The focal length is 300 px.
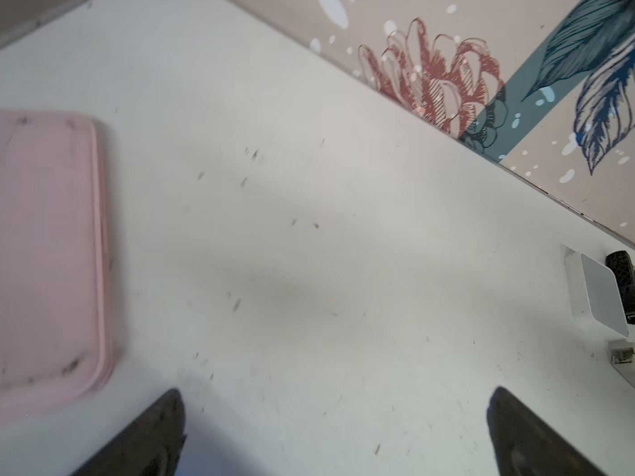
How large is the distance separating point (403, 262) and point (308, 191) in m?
0.13

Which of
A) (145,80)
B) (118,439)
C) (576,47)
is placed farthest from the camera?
(576,47)

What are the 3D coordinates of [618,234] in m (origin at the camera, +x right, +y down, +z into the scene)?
(0.595, -0.007, 0.562)

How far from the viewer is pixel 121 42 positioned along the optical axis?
335mm

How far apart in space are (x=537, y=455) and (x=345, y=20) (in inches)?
20.04

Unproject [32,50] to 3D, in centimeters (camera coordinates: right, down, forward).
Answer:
(-26.9, -16.7, 29.7)

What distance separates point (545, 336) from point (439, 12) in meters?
0.42

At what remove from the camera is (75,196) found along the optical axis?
22.6 cm

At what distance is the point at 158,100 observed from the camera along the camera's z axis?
0.32 meters

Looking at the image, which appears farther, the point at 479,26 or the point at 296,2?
the point at 296,2

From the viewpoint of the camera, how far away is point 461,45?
0.42 metres

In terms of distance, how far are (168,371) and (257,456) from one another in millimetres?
85

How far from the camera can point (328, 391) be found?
254 millimetres

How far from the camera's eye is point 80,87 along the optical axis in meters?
0.30

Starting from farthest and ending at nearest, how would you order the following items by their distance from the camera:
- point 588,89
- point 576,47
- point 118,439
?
1. point 588,89
2. point 576,47
3. point 118,439

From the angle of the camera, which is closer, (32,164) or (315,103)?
(32,164)

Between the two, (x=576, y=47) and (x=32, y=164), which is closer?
(x=32, y=164)

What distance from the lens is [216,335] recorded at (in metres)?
0.24

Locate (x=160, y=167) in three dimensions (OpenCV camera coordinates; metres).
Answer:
(-0.145, -0.062, 0.290)

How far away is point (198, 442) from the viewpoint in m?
0.21

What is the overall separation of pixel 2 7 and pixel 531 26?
2.042 feet

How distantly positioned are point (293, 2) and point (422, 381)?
0.50 m

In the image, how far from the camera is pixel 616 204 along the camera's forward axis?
0.52 meters
